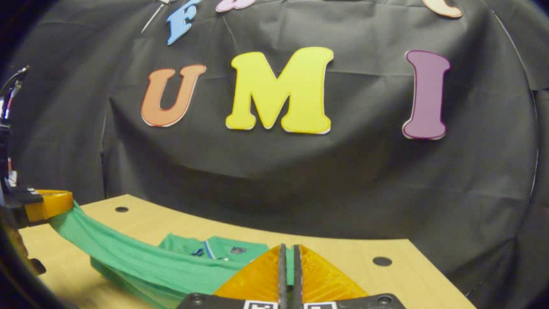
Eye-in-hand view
**Would the spot at (262,71) be more than 50 inches from the camera in this shot?**
No

**distance the spot at (262,71) and the spot at (385,210)
Give it in inches. Number only.**
25.1

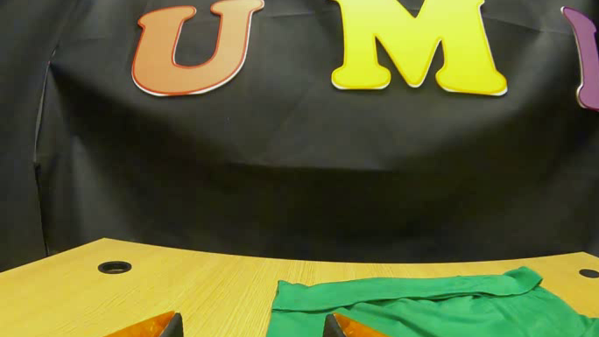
**Would the spot at (216,214) be more than 40 inches from the camera in this shot?**
No

**distance the spot at (160,143) and the spot at (483,324)
Give it in inches. Number only.**
24.1

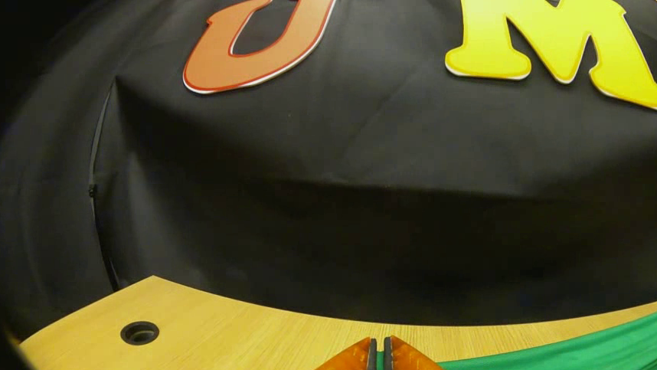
**Would the wooden desk @ (217,352) be more than 3 inches from the camera in this shot?**
Yes

**distance the wooden desk @ (217,352) and the spot at (524,293)
Give it in inches. Number only.**
15.7

